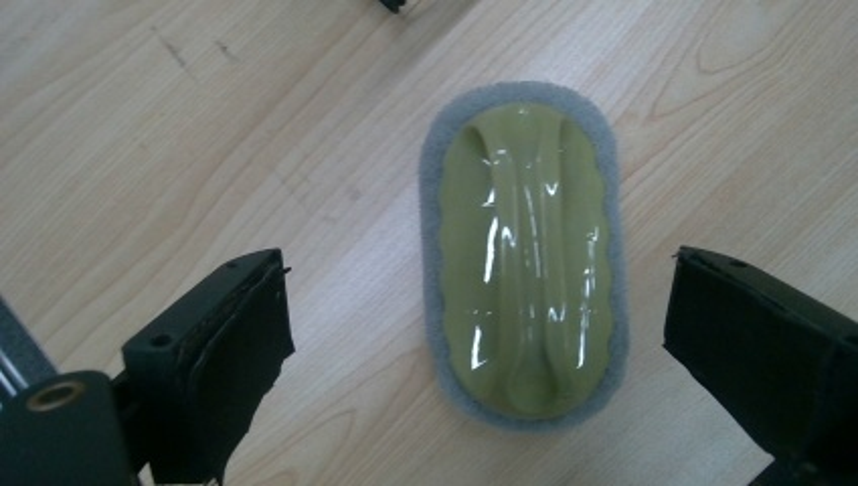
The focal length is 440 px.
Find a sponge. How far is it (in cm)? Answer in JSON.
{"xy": [519, 179], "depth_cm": 15.2}
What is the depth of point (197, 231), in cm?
21.2
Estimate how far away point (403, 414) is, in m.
0.191
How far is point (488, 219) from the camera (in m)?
0.155
